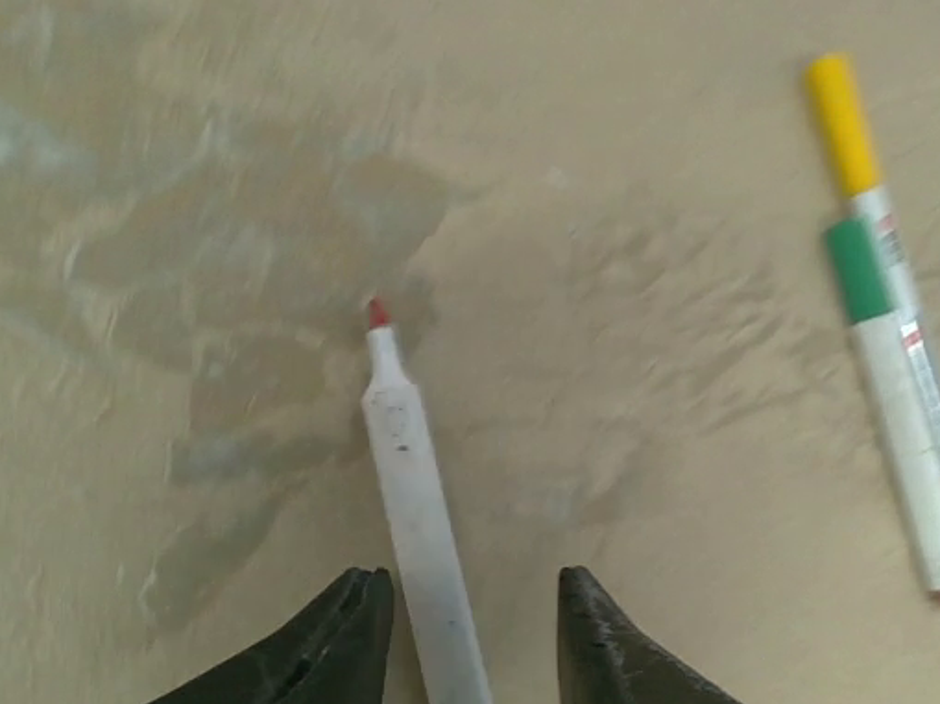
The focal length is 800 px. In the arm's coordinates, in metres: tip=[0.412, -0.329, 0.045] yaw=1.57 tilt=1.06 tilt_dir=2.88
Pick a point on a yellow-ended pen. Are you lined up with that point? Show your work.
Yellow-ended pen: at (831, 78)
Where the gripper would land if lowered vertically: (436, 580)
Gap right in the image ≈ 0.122 m
Gap up in the image ≈ 0.151 m
Image right, in the arm's axes = (cos(yaw), sin(yaw)) = (cos(1.57), sin(1.57)) = (0.001, 1.000)
Image up, in the arm's axes = (-sin(yaw), cos(yaw)) = (-1.000, 0.001)
Move = gap right × image right + gap up × image up = 0.122 × (0.001, 1.000) + 0.151 × (-1.000, 0.001) = (-0.151, 0.122) m
Goal = tip + move = (0.412, -0.329) + (-0.151, 0.122) = (0.261, -0.207) m
Length of the move = √((-0.151)² + 0.122²) = 0.194 m
Lined up (within 0.02 m)? 0.194 ≥ 0.02, so no
